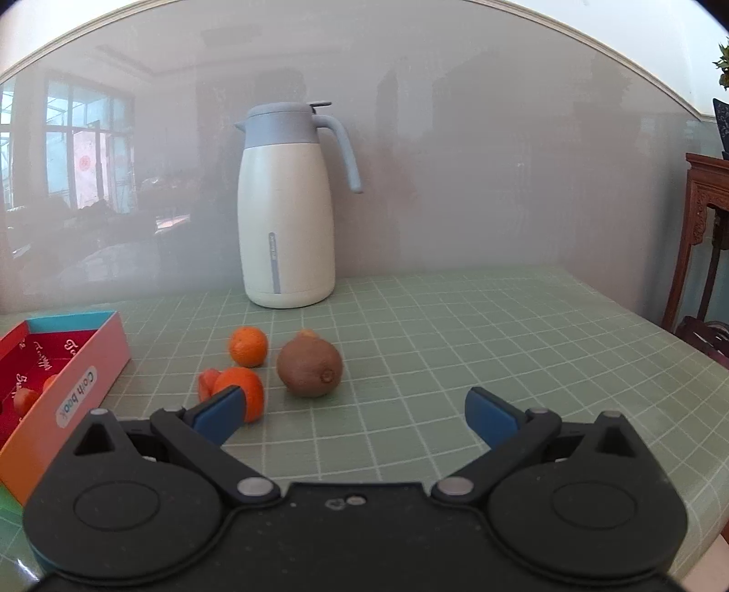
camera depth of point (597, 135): 51.8 centimetres
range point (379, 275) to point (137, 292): 42.0 centimetres
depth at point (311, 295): 42.5 centimetres
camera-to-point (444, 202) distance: 52.8 centimetres
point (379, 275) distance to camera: 55.4 centimetres
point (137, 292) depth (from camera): 49.5 centimetres
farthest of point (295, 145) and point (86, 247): point (86, 247)
